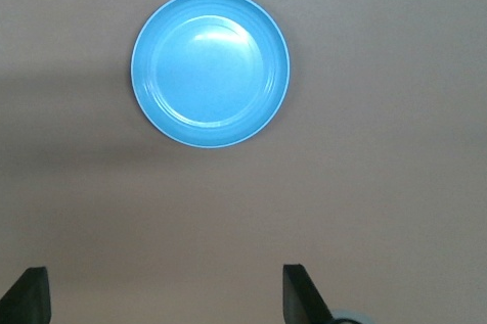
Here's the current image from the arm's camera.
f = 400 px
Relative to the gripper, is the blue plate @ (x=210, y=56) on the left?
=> No.
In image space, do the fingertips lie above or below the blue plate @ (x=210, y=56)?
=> In the camera image, the fingertips are below the blue plate @ (x=210, y=56).
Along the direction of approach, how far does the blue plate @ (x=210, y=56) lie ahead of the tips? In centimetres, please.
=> Estimated 35.7 cm.
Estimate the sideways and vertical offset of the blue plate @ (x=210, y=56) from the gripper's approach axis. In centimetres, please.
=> It's 3.5 cm to the right and 10.9 cm up in the gripper's frame.
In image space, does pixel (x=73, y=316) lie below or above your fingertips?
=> Pixel (x=73, y=316) appears below the fingertips in the photo.
